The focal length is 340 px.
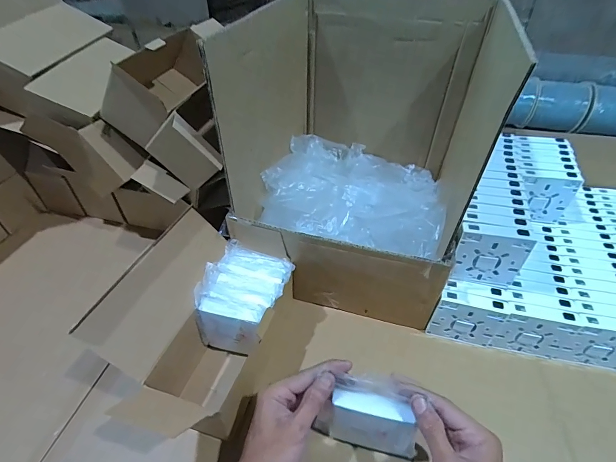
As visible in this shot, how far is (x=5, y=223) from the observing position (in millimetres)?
639

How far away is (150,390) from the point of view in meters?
0.433

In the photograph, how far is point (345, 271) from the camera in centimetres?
48.3

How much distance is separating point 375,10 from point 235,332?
0.512 metres

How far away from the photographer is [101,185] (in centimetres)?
56.3

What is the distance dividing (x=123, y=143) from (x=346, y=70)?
38.9 centimetres

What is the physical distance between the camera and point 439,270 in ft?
1.386

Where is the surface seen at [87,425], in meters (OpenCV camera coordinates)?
(-0.267, 0.236, 0.410)

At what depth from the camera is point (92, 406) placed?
1.396 feet

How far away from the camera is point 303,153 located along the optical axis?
62.5 cm

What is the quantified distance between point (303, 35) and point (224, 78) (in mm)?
188

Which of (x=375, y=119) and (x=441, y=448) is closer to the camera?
(x=441, y=448)

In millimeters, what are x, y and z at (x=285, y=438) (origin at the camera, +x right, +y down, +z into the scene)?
(-21, 193, 314)

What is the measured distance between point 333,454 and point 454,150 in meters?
0.510

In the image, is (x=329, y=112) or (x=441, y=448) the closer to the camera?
(x=441, y=448)

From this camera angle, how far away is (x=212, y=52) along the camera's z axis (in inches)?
16.04

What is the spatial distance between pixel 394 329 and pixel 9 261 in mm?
672

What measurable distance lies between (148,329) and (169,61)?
509mm

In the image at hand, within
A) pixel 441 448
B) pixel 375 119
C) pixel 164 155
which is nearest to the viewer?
pixel 441 448

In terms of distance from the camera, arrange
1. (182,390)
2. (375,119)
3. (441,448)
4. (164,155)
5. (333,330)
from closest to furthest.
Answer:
(441,448) → (182,390) → (164,155) → (333,330) → (375,119)

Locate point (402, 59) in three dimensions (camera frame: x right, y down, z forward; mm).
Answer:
(152, -278, 546)

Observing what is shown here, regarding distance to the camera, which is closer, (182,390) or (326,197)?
(182,390)

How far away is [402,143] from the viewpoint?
637 millimetres
